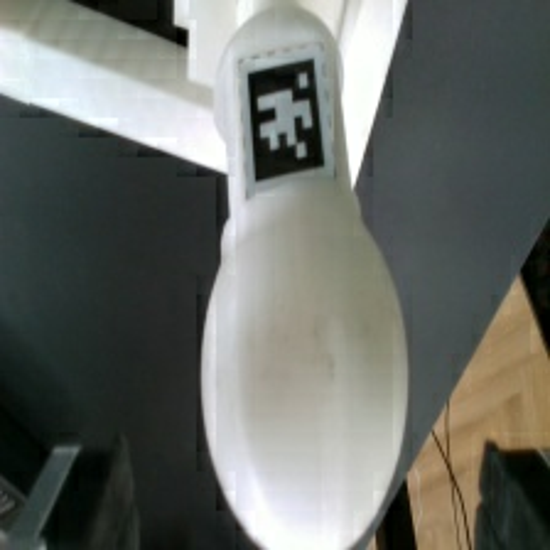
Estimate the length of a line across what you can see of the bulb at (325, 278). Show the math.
Real size: about 4.6 cm
Edge pixels: (217, 278), (389, 278)
Apparent size = 389 - 217 = 172 px
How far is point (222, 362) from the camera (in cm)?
9.7
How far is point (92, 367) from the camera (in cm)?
32.4
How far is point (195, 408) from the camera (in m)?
0.348
